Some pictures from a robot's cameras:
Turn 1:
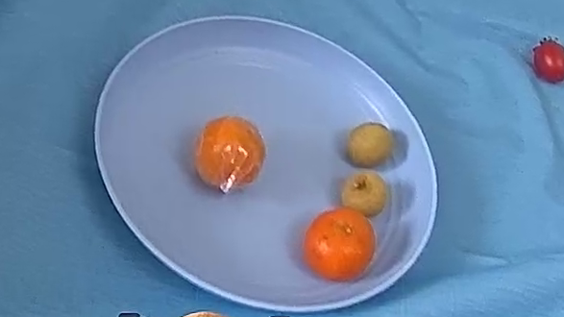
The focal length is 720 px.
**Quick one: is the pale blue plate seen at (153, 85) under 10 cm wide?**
no

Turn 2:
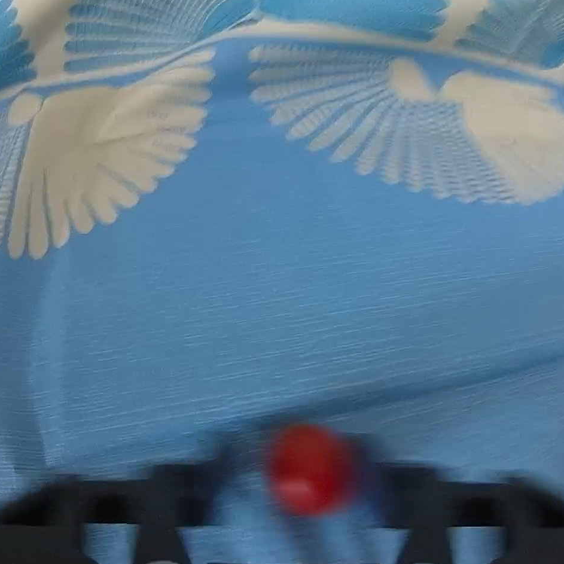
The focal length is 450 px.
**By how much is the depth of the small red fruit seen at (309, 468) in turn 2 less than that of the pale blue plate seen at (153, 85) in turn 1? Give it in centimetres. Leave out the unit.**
27.7

